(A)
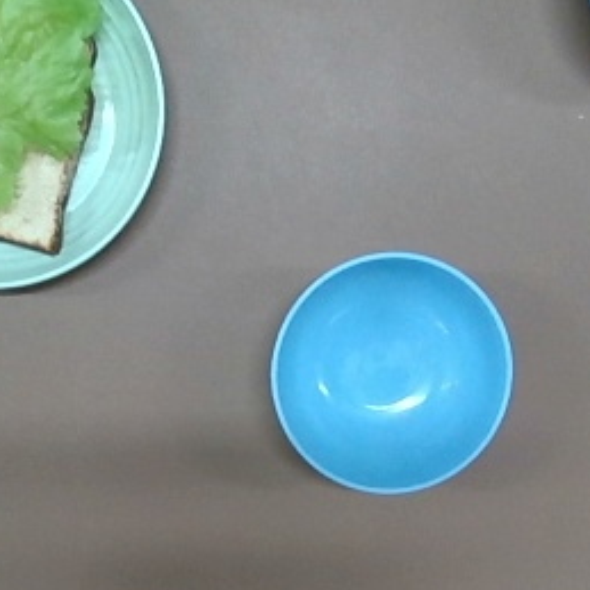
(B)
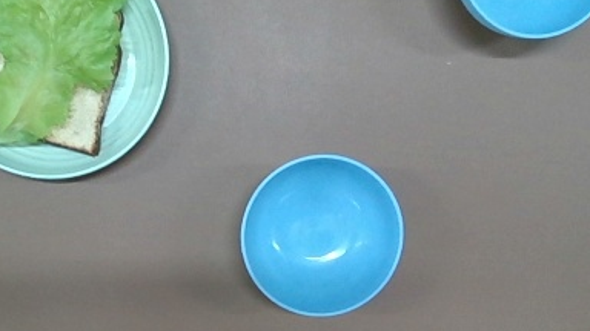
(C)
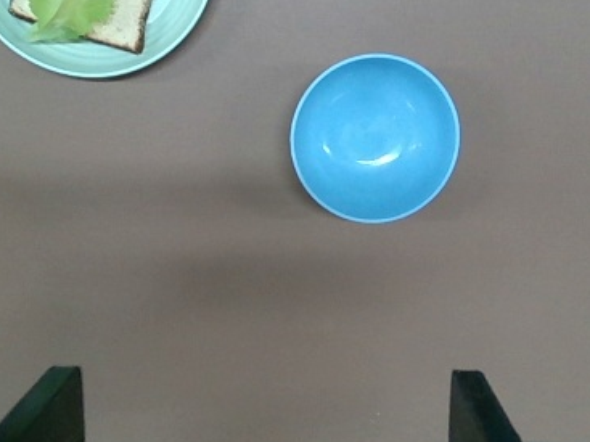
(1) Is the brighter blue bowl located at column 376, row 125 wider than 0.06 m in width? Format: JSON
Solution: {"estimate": true}
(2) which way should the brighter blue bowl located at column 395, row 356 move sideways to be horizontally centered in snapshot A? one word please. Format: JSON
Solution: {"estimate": "left"}
